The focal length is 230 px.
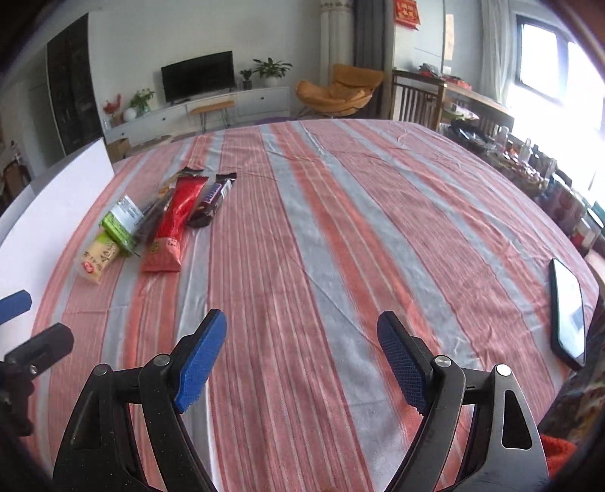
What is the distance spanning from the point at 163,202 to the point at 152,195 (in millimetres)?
81

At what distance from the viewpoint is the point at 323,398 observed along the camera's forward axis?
12.2 centimetres

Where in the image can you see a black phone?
(567, 306)

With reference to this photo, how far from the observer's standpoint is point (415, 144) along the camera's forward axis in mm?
444

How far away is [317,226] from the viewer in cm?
23.7

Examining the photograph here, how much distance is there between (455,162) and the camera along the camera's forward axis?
0.387 m

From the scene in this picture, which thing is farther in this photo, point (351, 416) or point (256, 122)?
point (256, 122)

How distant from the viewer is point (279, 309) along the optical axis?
0.557ft

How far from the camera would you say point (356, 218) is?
0.806 ft

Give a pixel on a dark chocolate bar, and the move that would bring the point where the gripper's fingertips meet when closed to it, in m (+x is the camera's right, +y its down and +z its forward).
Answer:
(213,198), offset (-0.100, -0.096, 0.123)

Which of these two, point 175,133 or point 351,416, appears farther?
point 175,133

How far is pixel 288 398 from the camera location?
0.123 m

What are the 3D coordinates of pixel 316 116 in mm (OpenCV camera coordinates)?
(174, -1343, 2064)

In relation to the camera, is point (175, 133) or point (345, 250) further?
point (175, 133)

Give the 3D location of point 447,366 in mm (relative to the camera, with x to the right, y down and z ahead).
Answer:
(53, 41, 63)

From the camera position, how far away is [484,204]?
0.898 feet

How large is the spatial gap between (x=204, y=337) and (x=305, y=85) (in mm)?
2244

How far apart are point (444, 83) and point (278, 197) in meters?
1.926

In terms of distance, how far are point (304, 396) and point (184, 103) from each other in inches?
114.60
